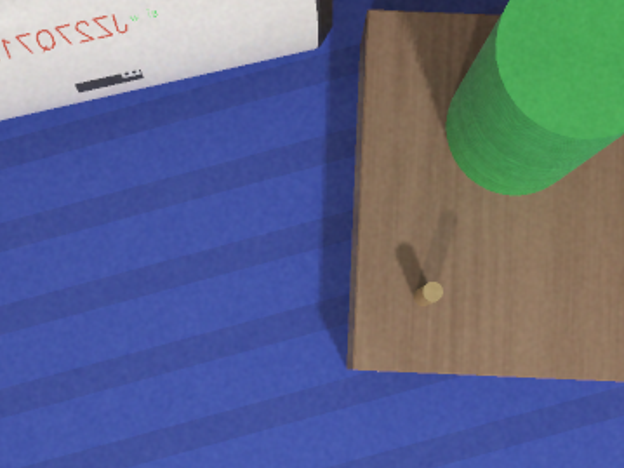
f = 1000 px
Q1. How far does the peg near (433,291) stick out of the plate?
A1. 2 centimetres

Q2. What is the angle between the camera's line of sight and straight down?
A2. 8°

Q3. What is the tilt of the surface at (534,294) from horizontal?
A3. 0°

